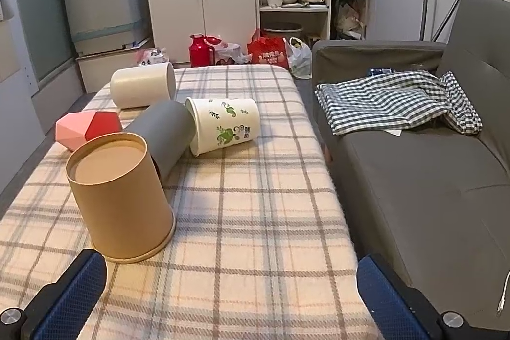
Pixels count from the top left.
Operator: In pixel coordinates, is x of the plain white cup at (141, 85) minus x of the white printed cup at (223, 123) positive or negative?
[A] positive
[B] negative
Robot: [B]
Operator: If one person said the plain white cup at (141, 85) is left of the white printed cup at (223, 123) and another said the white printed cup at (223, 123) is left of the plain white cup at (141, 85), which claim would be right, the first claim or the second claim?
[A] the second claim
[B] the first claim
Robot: [B]
